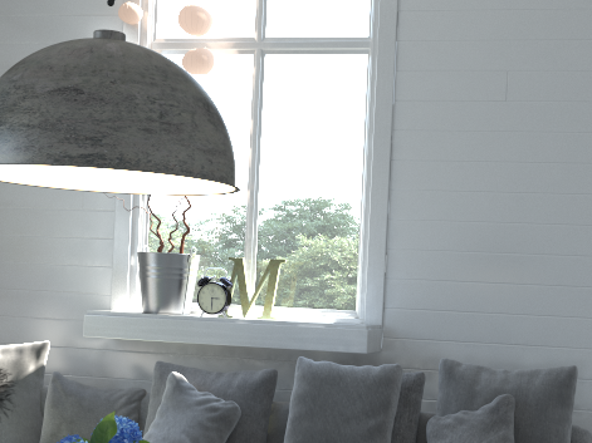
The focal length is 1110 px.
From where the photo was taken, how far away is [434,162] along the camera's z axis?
18.1 ft

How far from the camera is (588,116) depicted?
5.30 metres

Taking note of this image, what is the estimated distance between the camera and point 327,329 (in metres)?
5.32

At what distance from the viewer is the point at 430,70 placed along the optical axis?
18.3ft

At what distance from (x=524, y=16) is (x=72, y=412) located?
2.91m

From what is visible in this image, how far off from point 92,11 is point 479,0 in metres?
2.08

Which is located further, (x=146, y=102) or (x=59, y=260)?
(x=59, y=260)

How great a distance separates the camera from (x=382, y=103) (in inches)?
221

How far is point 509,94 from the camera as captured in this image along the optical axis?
17.8 feet

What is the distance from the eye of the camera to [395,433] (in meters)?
4.95

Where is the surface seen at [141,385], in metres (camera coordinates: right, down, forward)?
(-0.81, 0.87, 5.91)

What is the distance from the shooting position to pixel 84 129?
7.39 ft

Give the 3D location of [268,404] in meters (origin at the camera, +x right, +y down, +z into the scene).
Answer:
(-0.13, 0.87, 5.24)

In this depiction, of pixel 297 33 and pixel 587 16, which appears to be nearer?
pixel 587 16

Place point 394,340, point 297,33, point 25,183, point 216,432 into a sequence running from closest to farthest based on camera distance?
point 25,183
point 216,432
point 394,340
point 297,33

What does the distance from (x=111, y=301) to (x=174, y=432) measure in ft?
3.94

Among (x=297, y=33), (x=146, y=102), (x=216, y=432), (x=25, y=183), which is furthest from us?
(x=297, y=33)

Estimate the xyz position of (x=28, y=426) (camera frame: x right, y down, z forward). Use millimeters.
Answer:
(-1306, 1006, 5521)

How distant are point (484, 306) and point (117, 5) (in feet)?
8.28

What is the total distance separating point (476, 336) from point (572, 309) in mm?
484

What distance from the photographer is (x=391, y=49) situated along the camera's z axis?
18.4ft

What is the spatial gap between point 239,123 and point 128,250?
89cm

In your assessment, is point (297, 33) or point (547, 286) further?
point (297, 33)
